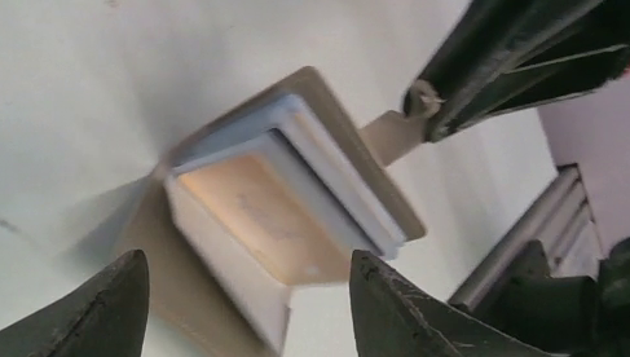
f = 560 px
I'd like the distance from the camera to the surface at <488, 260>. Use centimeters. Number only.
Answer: 50.1
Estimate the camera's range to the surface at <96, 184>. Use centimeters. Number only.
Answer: 22.7
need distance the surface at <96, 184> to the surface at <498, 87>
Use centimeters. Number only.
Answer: 16.7
